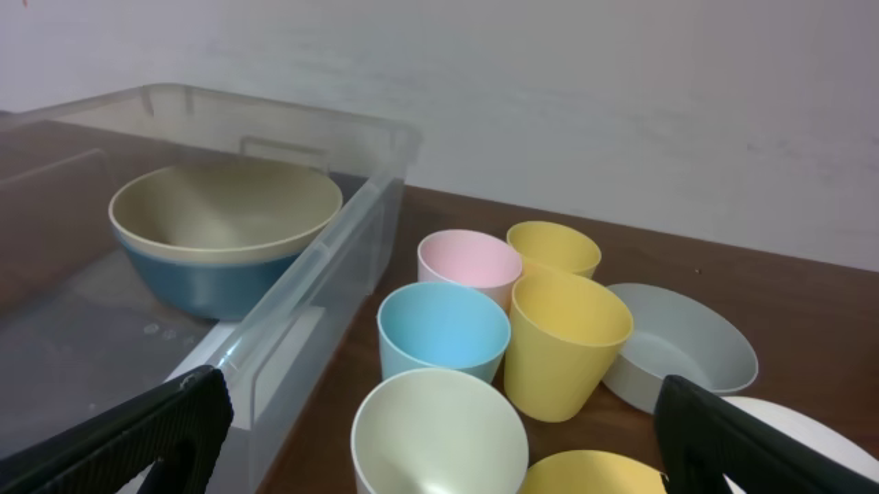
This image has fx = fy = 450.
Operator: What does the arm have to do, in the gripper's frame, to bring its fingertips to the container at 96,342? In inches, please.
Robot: left by 9.5 inches; down by 4.8 inches; forward by 7.2 inches
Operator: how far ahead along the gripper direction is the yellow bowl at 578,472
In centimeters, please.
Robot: 8.9 centimeters
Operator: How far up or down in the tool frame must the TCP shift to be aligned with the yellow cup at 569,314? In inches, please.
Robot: down by 4.3 inches
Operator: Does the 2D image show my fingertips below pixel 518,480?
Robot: no
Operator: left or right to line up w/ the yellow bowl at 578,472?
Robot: right
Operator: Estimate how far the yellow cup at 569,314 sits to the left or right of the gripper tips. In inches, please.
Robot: right by 3.8 inches
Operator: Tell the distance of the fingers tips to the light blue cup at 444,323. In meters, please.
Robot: 0.201 meters
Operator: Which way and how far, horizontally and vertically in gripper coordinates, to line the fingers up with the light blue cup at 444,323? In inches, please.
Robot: right by 0.2 inches; down by 3.9 inches
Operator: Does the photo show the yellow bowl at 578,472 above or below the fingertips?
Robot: below
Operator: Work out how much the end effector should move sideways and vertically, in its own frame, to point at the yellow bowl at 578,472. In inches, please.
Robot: right by 2.9 inches; down by 5.2 inches
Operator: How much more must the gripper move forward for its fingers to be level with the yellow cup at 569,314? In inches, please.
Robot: 7.9 inches
